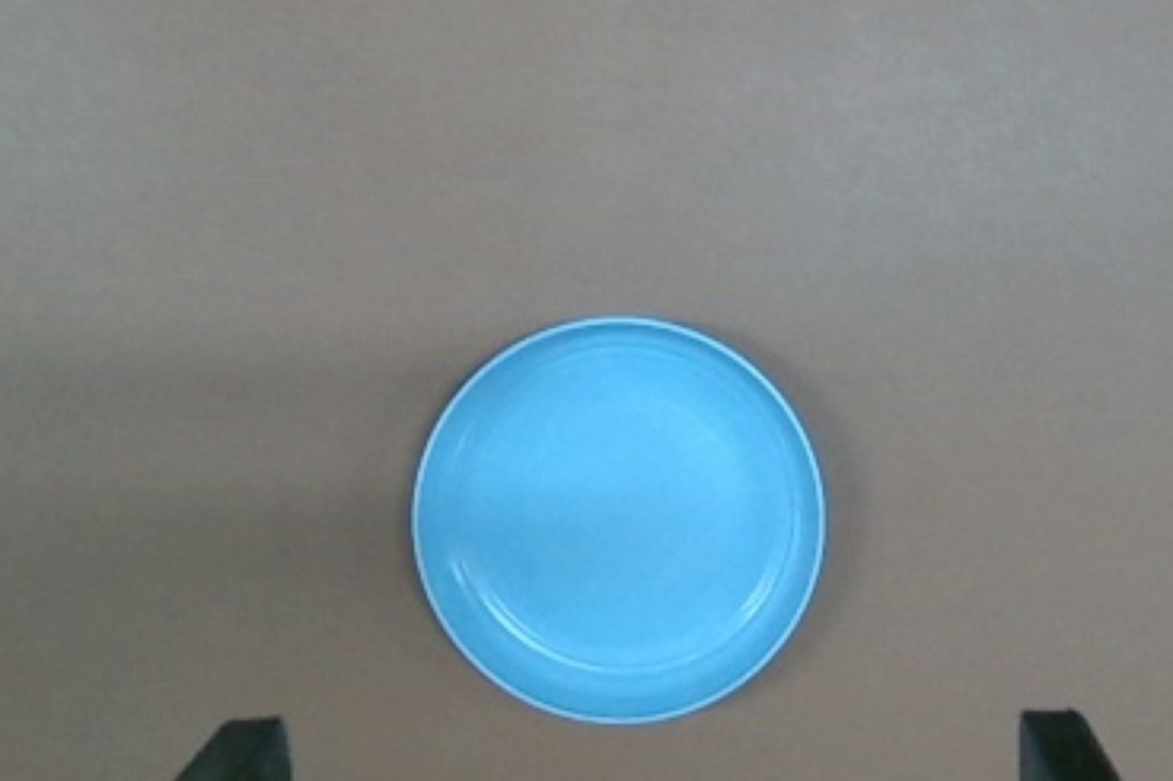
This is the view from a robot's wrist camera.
Side to side, the width of the blue plate at column 616, row 486 is about 7.7in.
As far as I can tell, the blue plate at column 616, row 486 is 24.0in from the camera.
